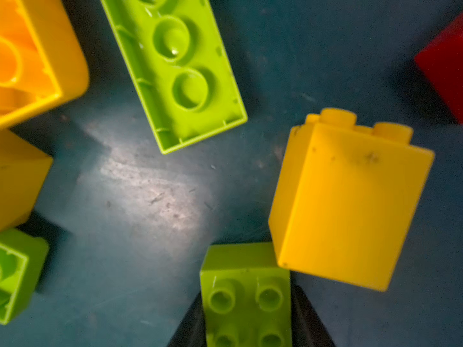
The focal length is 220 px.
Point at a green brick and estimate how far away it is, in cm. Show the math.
Location: (244, 283)
Endpoints: (205, 315), (290, 313)
Apparent size = √((290 − 205)² + (315 − 313)²) = 85 px
Physical size ≈ 3.0 cm
Depth = focal length × physical size ÷ apparent size = 220 × 3.0 ÷ 85 = 7.8 cm
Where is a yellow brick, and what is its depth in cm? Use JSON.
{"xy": [354, 173], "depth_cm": 5.7}
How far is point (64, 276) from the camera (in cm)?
10.1
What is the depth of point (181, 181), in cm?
9.1
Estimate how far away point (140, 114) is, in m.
0.087
